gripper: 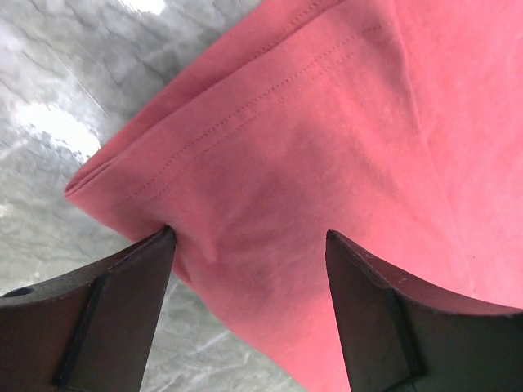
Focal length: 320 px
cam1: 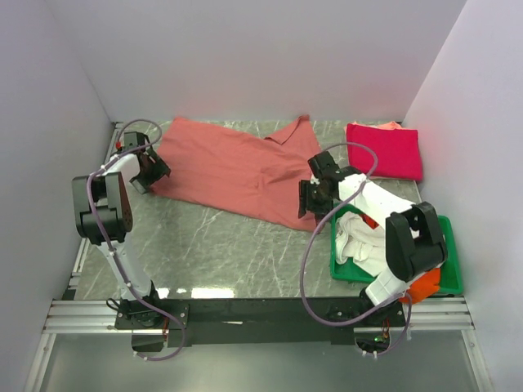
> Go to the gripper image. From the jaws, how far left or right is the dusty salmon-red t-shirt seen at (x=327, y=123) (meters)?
0.037 m to the right
